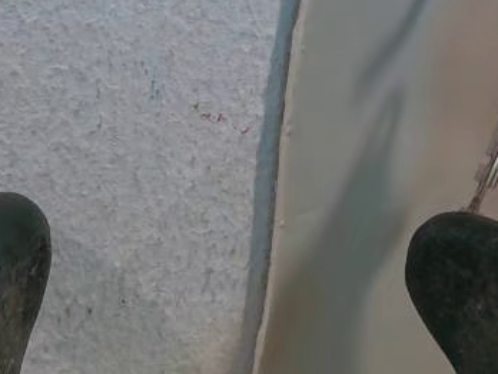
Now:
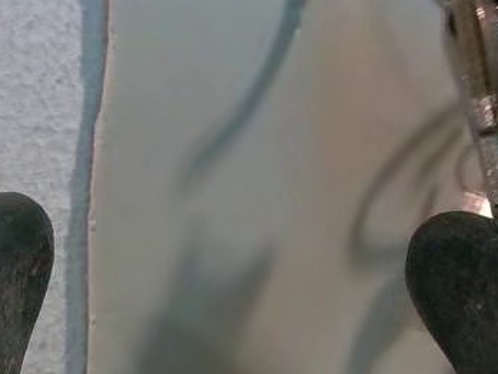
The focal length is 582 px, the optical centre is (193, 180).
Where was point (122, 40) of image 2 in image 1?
out of view
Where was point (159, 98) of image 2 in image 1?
[344, 6]
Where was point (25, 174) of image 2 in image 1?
[230, 80]
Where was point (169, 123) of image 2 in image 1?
[349, 32]
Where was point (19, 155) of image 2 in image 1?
[227, 61]
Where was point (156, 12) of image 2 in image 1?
out of view
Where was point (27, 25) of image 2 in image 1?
out of view
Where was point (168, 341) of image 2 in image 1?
[332, 244]
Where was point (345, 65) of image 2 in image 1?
out of view
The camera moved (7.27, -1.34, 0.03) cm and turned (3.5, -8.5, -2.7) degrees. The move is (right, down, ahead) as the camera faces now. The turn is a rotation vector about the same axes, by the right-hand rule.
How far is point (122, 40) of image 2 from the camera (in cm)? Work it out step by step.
Same point in image 1: out of view, so can't triangulate
Depth by eye ≈ 14.1 cm
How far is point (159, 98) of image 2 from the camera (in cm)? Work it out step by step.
Same point in image 1: (344, 6)
Lens distortion: small
Corrected for the turn = (344, 6) rotated by (-3.5, 8.5, 2.7) degrees = (445, 46)
Disparity in x = 445 - 159 = 286 px
Pixels from centre = 445 - 193 = 252 px
Depth = (focal length · move right - pixels from centre · move ahead) / disparity = (582 · 7.27 - 252 · 0.03) / 286 = (4231.14 - 7.56) / 286 = 4223.58 / 286 = 14.8 cm
